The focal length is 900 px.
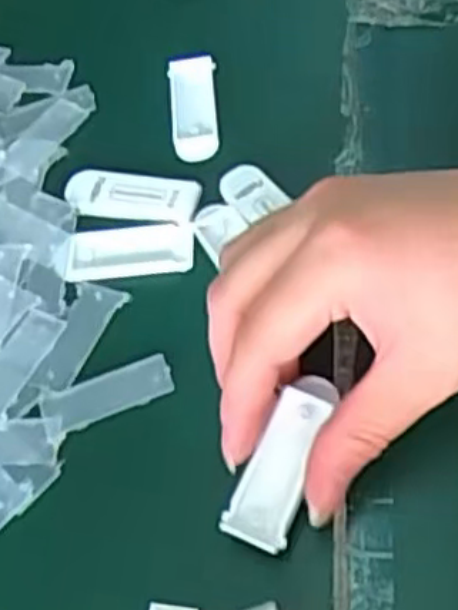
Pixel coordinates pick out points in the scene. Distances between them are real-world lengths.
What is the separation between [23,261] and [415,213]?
17.5 centimetres

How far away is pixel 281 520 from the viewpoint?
0.299 metres

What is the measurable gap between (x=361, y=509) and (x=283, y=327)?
7.6 cm

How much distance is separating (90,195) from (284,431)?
144 mm

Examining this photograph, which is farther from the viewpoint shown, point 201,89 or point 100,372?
point 201,89

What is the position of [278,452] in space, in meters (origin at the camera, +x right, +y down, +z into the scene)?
(0.017, 0.049, 0.309)

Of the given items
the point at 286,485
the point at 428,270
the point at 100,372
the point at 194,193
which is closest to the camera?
the point at 428,270

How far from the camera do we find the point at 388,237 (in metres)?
0.267

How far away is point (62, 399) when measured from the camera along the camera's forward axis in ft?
1.135

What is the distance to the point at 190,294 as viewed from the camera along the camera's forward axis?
1.204 feet

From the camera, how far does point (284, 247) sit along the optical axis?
28.7 centimetres

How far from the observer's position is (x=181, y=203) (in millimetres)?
384

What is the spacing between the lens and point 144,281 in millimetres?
372

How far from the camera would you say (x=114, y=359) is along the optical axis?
35.3 cm

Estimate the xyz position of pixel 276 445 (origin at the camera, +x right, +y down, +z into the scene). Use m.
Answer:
(0.016, 0.047, 0.311)

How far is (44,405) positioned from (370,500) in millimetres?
124

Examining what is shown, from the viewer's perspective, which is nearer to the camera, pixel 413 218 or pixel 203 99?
pixel 413 218

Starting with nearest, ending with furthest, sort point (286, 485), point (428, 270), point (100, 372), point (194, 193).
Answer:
point (428, 270) < point (286, 485) < point (100, 372) < point (194, 193)

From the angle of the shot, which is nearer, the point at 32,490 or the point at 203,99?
the point at 32,490

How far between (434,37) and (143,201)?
0.532 ft

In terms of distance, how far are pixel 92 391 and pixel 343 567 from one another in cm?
11.2

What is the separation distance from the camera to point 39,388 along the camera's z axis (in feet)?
1.154

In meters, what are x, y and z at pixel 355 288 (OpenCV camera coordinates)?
(0.038, -0.005, 0.269)
